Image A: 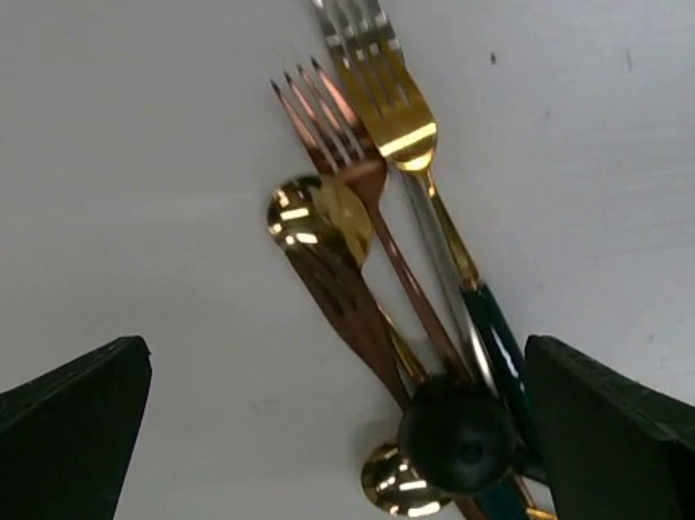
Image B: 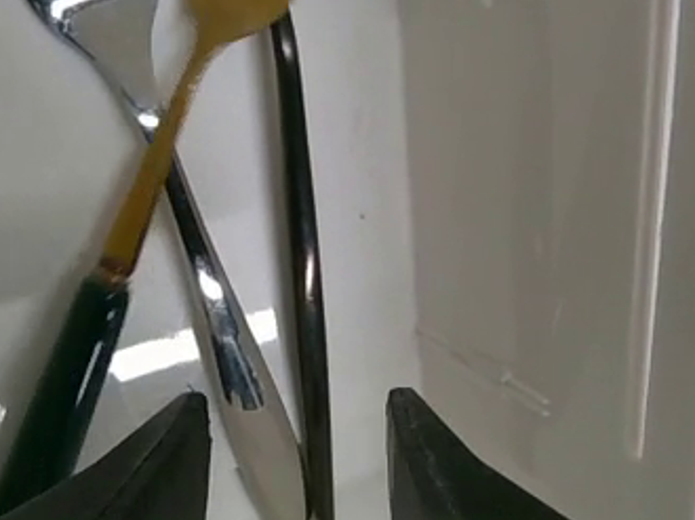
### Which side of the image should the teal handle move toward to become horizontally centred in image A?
left

